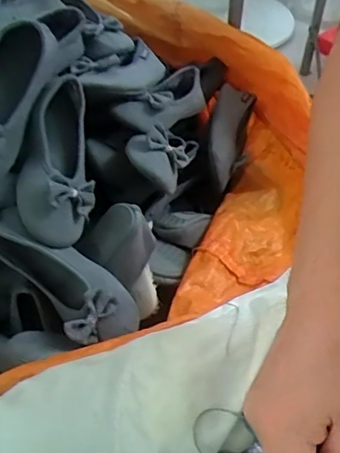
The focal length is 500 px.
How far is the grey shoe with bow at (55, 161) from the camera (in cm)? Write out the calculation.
Opposite edges: (56, 79), (69, 247)
Actual span ≈ 22.6 cm
Apparent span = √((69 − 56)² + (247 − 79)²) = 169 px
Depth = focal length × actual span ÷ apparent span = 500 × 22.6 ÷ 169 = 66.9 cm
